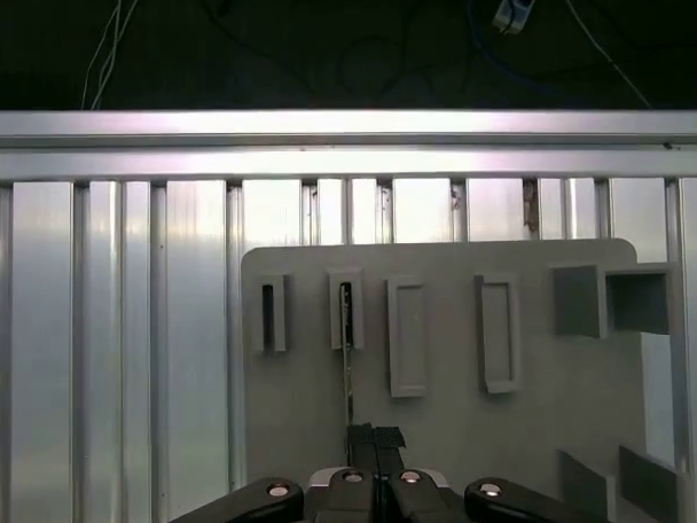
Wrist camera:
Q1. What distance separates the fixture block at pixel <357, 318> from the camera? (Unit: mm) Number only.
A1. 211

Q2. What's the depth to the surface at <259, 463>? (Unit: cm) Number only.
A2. 22.6

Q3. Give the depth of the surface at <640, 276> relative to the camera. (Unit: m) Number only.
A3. 0.217

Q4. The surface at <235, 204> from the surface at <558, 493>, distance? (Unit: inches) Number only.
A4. 8.9

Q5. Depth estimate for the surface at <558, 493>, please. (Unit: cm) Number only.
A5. 23.0

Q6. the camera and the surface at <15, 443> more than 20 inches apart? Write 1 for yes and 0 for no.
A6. 0

